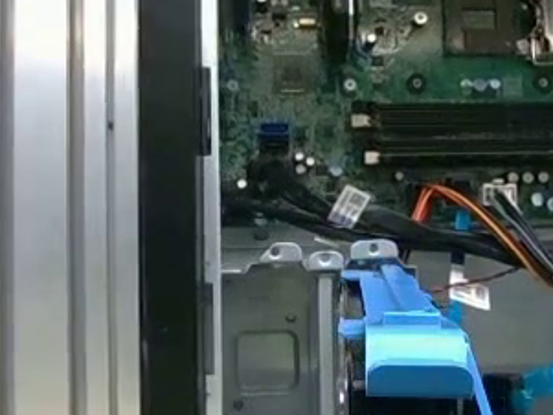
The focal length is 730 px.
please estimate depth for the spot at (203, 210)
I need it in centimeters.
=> 26.0 centimeters.
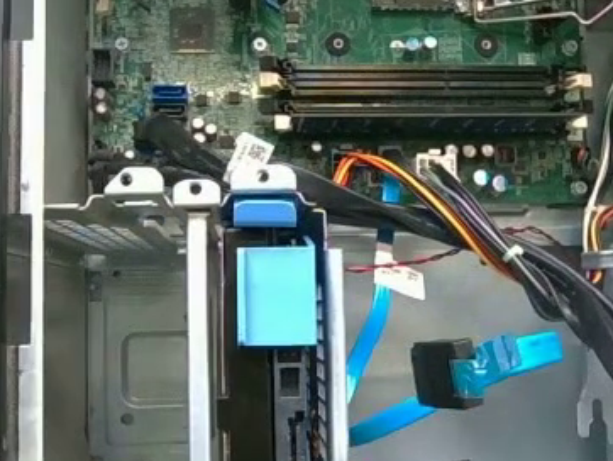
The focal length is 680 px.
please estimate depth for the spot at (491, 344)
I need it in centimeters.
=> 21.9 centimeters.
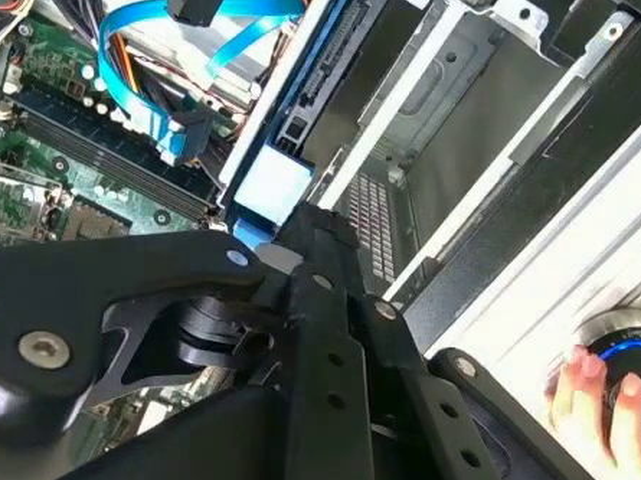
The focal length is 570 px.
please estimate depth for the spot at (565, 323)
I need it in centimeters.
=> 43.3 centimeters.
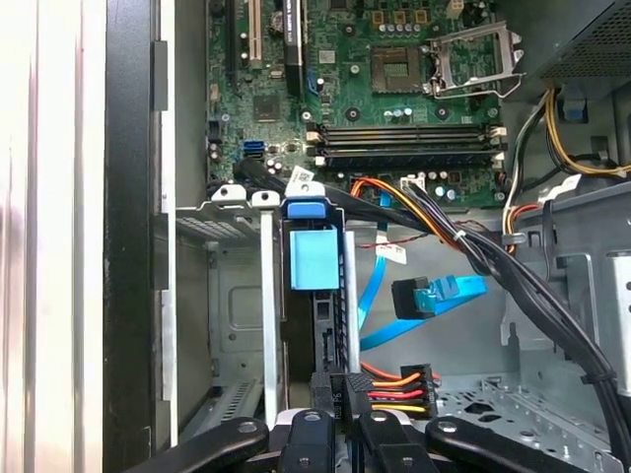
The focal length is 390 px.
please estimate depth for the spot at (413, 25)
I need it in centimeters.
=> 33.2 centimeters.
